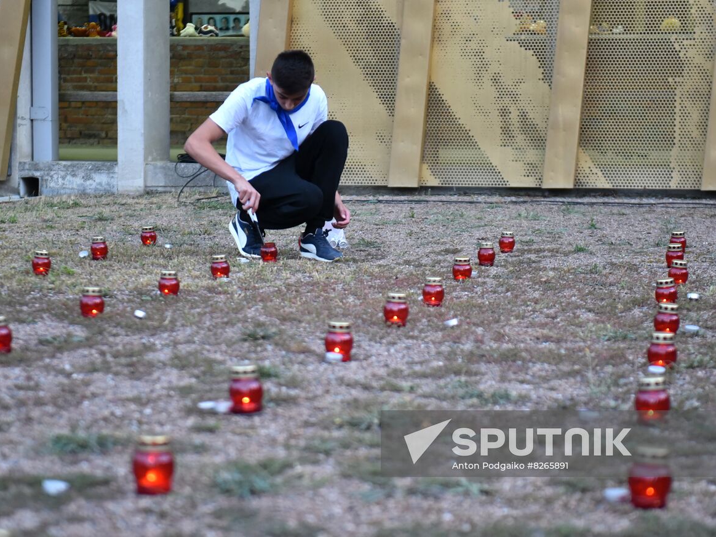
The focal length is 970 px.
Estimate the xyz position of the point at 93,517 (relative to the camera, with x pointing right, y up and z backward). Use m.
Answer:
(-0.63, -0.59, -2.30)

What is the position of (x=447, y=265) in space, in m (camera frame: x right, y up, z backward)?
(0.59, 0.02, -6.36)

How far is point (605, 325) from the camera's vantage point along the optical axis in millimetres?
4553

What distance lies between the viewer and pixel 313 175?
638 centimetres

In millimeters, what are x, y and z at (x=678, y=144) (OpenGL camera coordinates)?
(3457, 1332, -10435)

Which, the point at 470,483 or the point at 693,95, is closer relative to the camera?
the point at 470,483

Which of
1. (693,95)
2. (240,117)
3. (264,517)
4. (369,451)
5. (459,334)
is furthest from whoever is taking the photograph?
(693,95)

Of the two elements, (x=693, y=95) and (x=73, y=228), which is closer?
(x=73, y=228)

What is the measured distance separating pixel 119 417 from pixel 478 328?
194 centimetres

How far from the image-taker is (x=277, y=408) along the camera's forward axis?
3199mm

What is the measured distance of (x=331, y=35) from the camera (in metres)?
10.9

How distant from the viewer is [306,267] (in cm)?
599

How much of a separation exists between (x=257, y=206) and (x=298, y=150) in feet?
2.62

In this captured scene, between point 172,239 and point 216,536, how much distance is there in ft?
17.9

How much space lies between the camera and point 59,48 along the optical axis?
16614 millimetres

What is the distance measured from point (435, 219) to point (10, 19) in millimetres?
5889

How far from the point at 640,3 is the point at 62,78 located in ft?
33.1

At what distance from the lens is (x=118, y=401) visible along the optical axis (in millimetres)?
3265

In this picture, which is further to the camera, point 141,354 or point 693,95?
point 693,95

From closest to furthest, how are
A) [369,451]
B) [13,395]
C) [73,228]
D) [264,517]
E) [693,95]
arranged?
[264,517]
[369,451]
[13,395]
[73,228]
[693,95]

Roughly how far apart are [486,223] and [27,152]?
20.0 feet

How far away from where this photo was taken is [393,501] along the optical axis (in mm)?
2462

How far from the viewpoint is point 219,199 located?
410 inches
